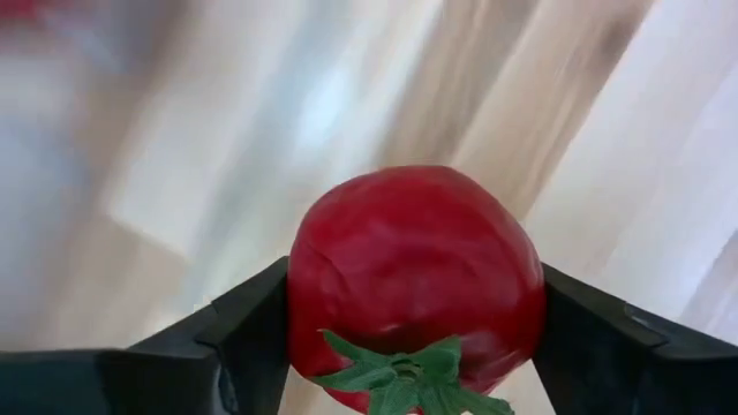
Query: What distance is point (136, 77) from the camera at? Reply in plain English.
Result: The depth of point (136, 77) is 159 mm.
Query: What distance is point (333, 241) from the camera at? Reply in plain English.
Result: The depth of point (333, 241) is 82 mm.
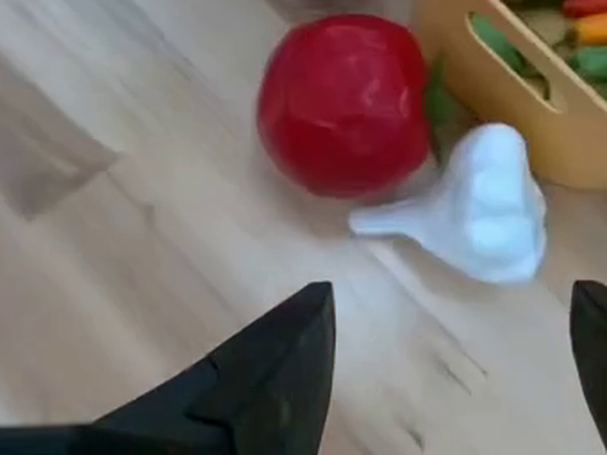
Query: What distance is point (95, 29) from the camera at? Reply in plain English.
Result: The depth of point (95, 29) is 259 mm.
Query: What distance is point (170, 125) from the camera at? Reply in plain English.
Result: The depth of point (170, 125) is 249 mm.
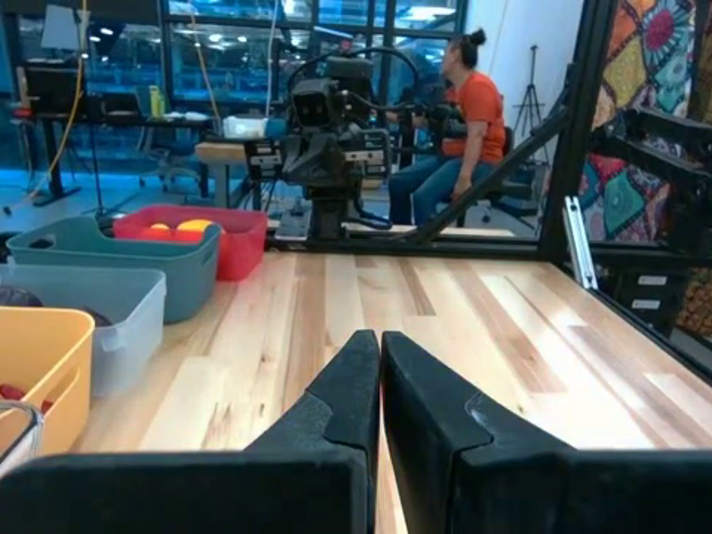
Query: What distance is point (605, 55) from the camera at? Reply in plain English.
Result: The depth of point (605, 55) is 723 mm.
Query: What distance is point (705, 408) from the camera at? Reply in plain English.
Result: The depth of point (705, 408) is 426 mm.
